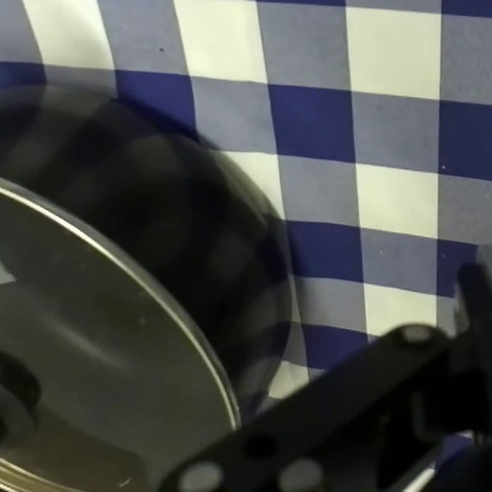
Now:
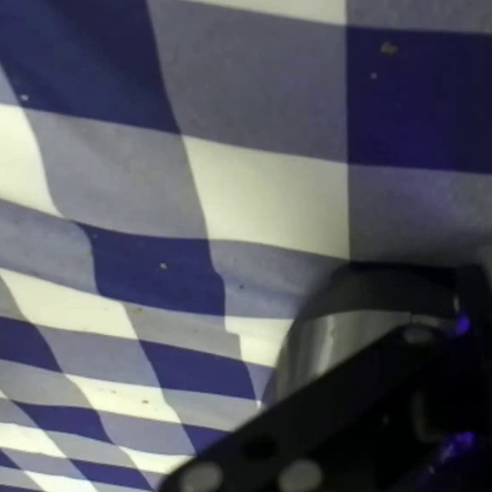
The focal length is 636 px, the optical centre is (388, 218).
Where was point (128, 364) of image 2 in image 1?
hidden
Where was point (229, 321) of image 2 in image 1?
out of view
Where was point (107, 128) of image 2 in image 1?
[483, 180]
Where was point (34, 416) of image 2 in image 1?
hidden
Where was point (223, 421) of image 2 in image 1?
hidden
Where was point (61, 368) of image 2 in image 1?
hidden
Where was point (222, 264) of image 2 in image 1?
out of view
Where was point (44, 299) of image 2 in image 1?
[387, 301]
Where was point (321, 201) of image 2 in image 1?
out of view
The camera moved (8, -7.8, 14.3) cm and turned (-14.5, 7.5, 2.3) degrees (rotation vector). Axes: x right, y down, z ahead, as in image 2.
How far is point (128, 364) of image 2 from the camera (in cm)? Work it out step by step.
Same point in image 1: hidden, so can't triangulate
Depth by eye ≈ 27.7 cm
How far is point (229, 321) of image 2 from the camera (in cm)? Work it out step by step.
Same point in image 1: out of view, so can't triangulate
Depth by eye ≈ 23.7 cm
